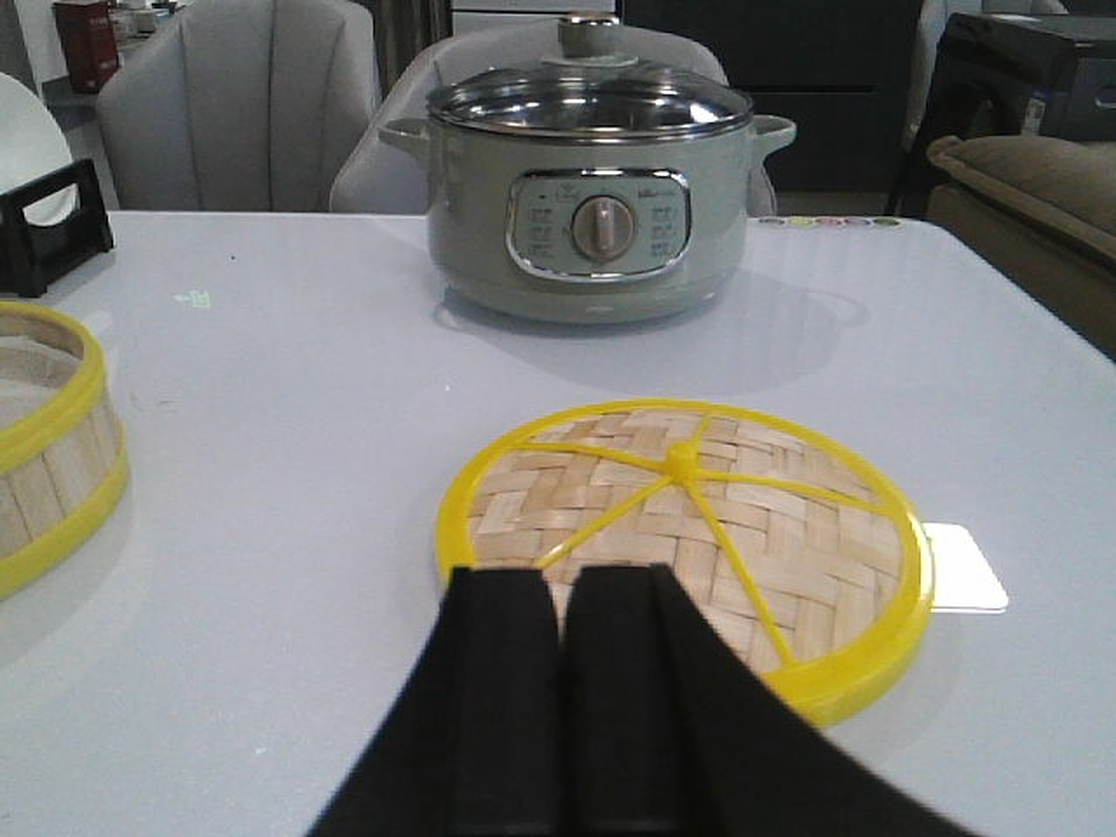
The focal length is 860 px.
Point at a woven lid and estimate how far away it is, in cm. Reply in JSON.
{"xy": [792, 541], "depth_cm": 35.6}
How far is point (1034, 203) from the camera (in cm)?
135.3
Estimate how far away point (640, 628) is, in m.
0.10
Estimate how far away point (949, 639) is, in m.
0.35
